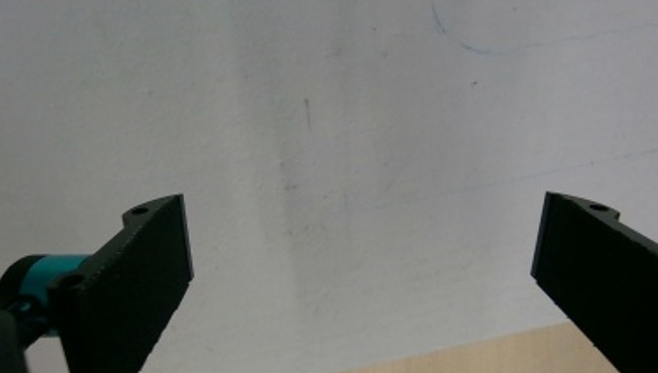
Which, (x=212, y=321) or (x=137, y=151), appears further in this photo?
(x=212, y=321)

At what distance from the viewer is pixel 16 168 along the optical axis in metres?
0.169

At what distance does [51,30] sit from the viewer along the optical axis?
15.1 centimetres

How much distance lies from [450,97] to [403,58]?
32 mm

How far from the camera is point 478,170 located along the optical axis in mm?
209

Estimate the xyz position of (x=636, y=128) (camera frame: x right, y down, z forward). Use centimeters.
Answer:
(17.1, -3.2, 21.5)

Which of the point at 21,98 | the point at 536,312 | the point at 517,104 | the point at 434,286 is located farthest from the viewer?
the point at 536,312

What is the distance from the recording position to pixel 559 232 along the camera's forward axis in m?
0.093

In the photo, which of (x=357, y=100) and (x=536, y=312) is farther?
(x=536, y=312)

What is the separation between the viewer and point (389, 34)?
17.4cm

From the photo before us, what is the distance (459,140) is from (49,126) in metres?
0.195

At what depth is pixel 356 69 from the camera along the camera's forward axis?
17.7 cm

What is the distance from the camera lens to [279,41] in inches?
6.57

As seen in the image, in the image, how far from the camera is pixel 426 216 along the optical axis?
8.42 inches

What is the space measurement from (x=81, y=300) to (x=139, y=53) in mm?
134

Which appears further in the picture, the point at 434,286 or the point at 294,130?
the point at 434,286

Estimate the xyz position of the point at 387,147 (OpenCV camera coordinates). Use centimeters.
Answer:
(3.0, -2.0, 19.5)

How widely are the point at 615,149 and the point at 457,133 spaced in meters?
0.098

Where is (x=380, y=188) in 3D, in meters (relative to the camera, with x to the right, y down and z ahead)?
(0.027, 0.001, 0.203)

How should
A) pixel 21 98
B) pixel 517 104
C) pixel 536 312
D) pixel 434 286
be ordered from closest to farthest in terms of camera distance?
1. pixel 21 98
2. pixel 517 104
3. pixel 434 286
4. pixel 536 312

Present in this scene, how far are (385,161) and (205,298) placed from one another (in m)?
0.124

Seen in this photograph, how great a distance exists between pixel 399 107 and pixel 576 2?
0.097 metres

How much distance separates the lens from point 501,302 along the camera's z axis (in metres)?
0.248
